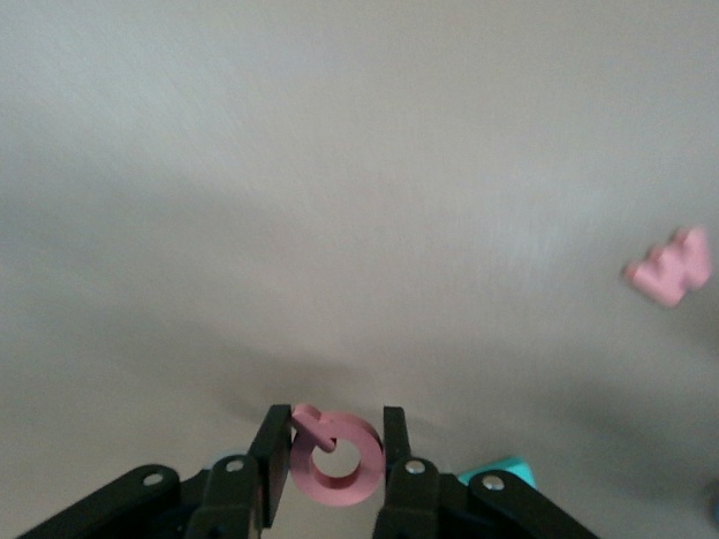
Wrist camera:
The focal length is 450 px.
Q: what depth is pixel 527,510 at
A: Along the camera's viewing axis, pixel 527,510 is 97 mm out.
Q: Is it pixel 148,480 or pixel 670,296 that's farther from the camera?
A: Of the pair pixel 148,480 and pixel 670,296, the one farther out is pixel 670,296.
Q: distance from camera to pixel 40,164?
A: In this image, the depth of pixel 40,164 is roughly 197 mm.
Q: Give the depth of pixel 348,245 relative to the camera.
A: Measured from the camera, pixel 348,245 is 203 mm away.
Q: What's the range from the camera to pixel 619,207?
A: Along the camera's viewing axis, pixel 619,207 is 205 mm out.
Q: So how far away from us is pixel 323,333 in this picture?
A: Seen from the camera, pixel 323,333 lies at a depth of 207 mm.
Q: For the log: distance between pixel 40,164 and pixel 323,333?
A: The estimated distance from pixel 323,333 to pixel 40,164 is 145 mm.
